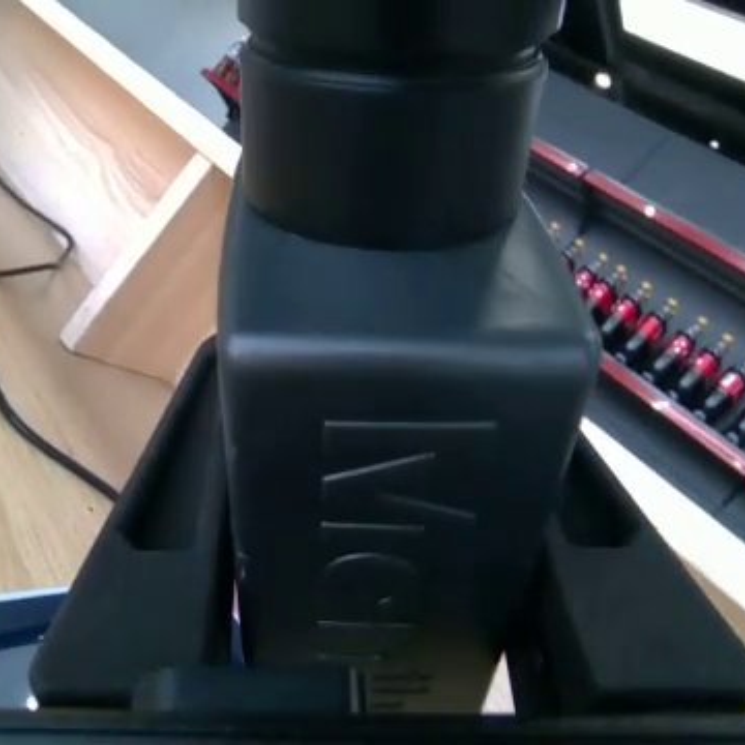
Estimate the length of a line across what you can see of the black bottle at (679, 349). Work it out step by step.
Actual size ≈ 21.8 cm
Edge pixels: (654, 383), (704, 319)
Apparent size = √((704 − 654)² + (383 − 319)²) = 81 px
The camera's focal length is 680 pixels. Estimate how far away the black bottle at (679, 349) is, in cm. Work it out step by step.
Depth = focal length × actual size ÷ apparent size = 680 × 21.8 ÷ 81 = 183.0 cm
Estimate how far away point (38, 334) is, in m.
0.44
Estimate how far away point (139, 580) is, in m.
0.08
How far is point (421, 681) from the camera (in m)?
0.09
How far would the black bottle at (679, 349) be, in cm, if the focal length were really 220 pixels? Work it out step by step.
Depth = focal length × actual size ÷ apparent size = 220 × 21.8 ÷ 81 = 59.2 cm
